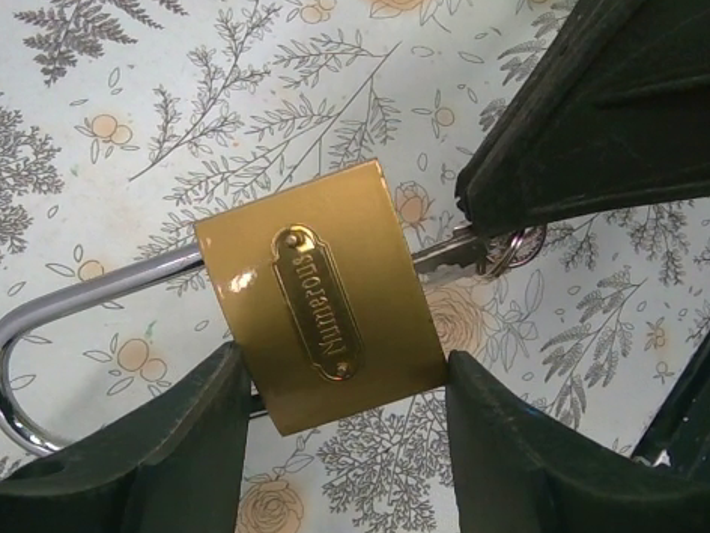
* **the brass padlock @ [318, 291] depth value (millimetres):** 134
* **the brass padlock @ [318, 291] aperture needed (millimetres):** 44
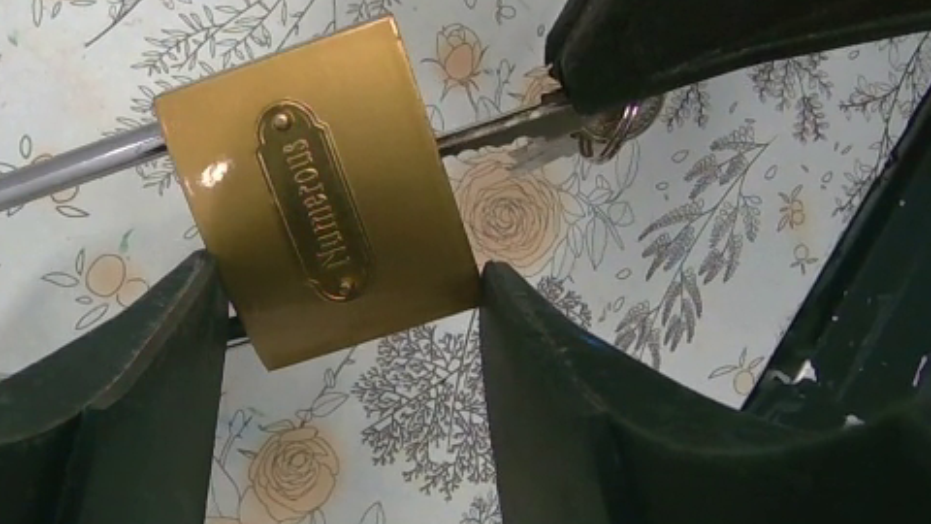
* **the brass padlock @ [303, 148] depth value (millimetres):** 132
